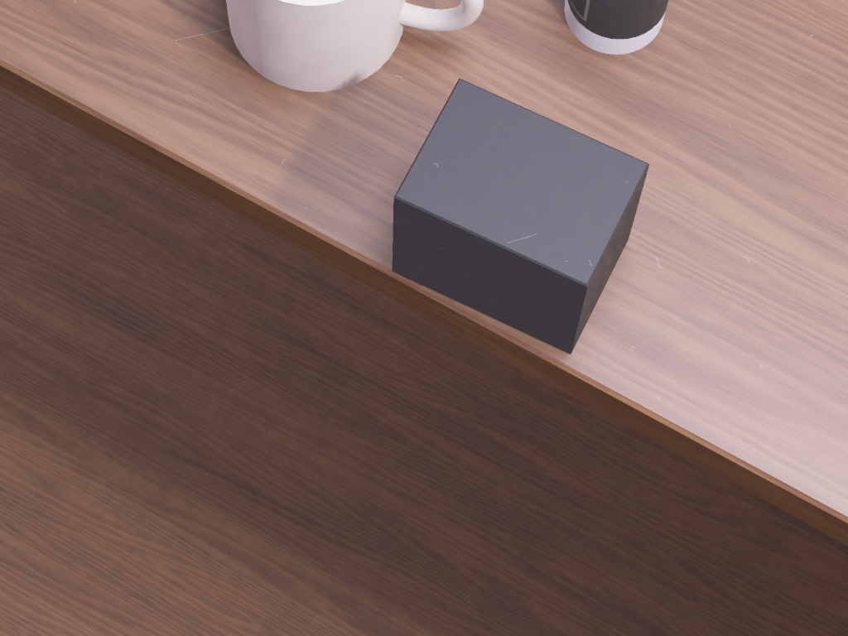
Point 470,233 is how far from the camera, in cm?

89.7 cm, roughly.

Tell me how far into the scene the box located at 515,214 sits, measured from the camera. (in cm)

That's 89.9 cm.

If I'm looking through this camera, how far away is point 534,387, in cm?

That's 169.6 cm.

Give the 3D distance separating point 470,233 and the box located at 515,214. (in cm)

About 2.0 cm, straight-line.

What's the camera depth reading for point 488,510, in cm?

It's about 166.1 cm away.

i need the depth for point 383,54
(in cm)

It's about 100.4 cm away.

